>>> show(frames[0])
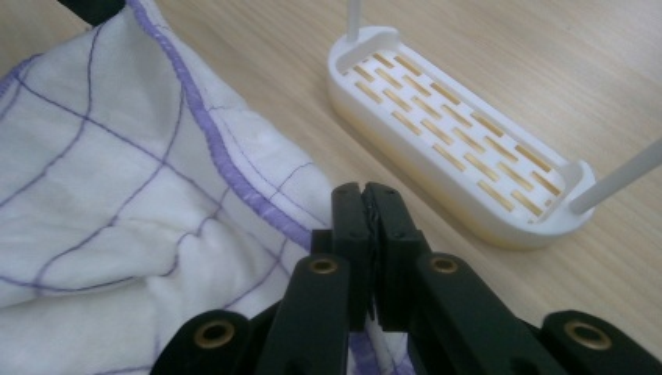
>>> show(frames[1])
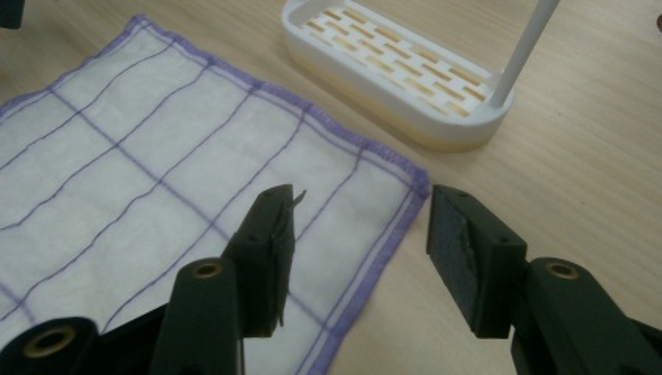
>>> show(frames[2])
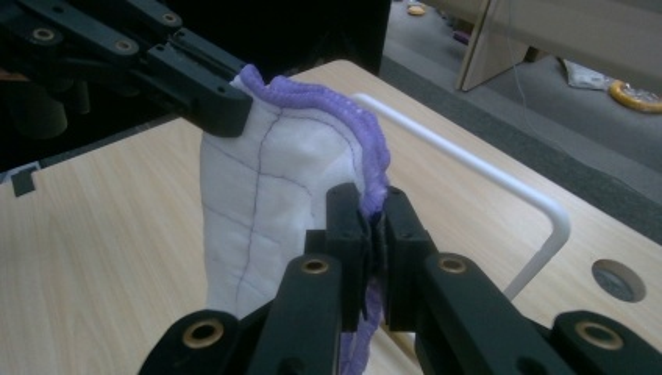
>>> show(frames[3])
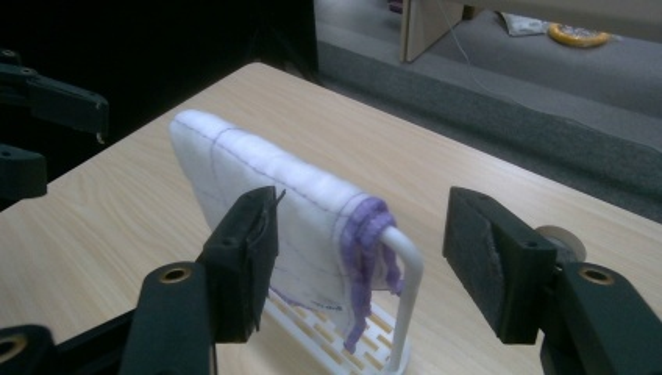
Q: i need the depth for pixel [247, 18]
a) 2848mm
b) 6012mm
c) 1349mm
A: c
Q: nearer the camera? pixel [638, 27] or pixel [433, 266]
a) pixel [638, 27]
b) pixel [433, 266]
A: b
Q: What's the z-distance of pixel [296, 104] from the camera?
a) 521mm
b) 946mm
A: a
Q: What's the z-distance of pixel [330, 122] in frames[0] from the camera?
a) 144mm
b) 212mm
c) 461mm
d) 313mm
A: b
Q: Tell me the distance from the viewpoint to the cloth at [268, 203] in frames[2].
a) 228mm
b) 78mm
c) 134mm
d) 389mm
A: c
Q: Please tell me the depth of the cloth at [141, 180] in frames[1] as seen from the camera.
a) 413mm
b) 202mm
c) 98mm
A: b
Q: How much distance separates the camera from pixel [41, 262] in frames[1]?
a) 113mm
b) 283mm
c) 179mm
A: c
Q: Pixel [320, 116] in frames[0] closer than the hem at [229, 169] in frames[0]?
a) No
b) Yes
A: a
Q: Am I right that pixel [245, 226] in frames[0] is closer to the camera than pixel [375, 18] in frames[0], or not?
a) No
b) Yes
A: b
